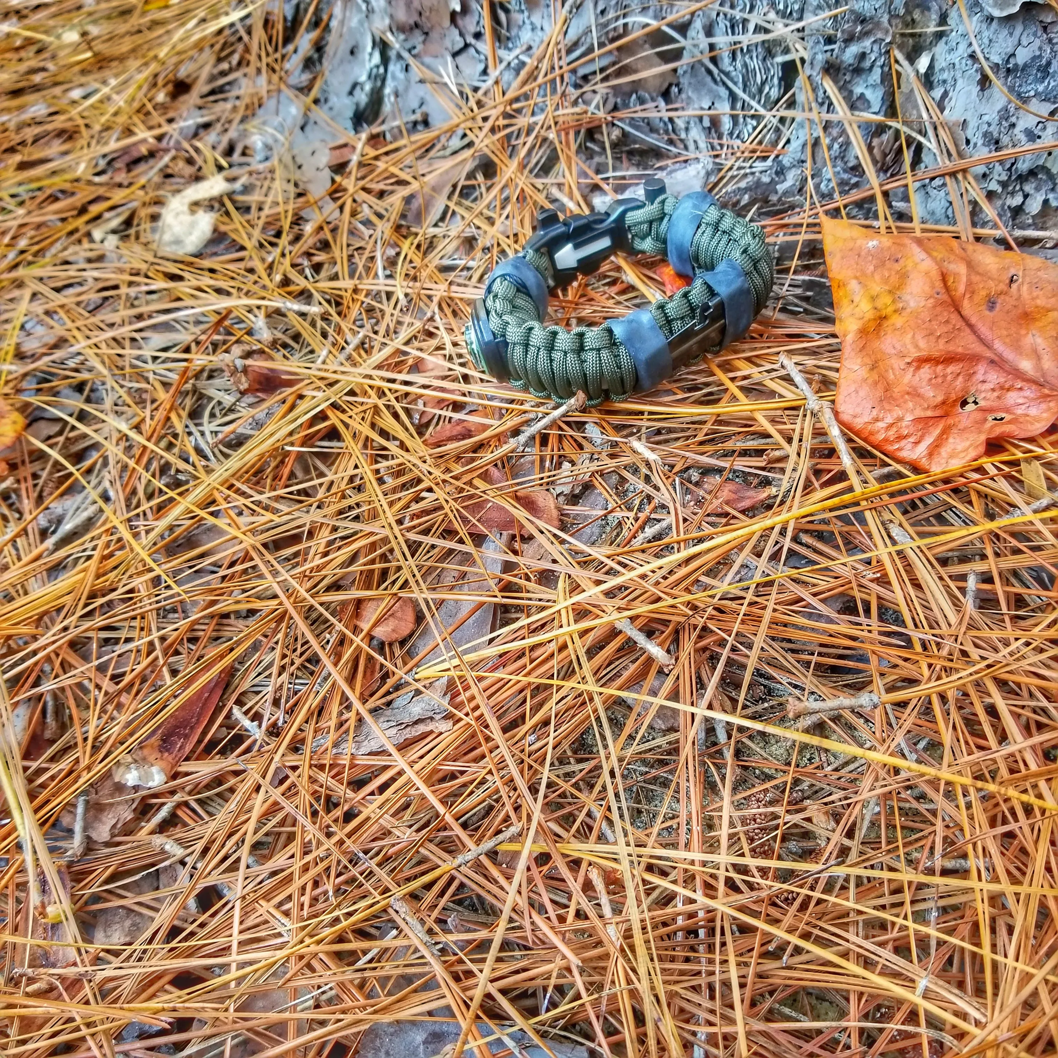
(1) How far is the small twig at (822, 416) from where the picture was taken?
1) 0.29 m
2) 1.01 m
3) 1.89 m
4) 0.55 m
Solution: 1)
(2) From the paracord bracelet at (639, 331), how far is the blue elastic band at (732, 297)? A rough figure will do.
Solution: 0.03 m.
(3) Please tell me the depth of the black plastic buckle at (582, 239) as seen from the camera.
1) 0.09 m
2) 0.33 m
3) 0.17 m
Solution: 2)
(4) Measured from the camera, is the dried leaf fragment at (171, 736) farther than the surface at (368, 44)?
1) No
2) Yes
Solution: 1)
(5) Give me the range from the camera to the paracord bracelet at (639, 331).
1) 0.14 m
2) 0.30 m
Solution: 2)
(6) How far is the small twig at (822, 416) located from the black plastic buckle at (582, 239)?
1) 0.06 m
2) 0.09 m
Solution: 2)
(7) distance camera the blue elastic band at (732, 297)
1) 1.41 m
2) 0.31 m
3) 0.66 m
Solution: 2)
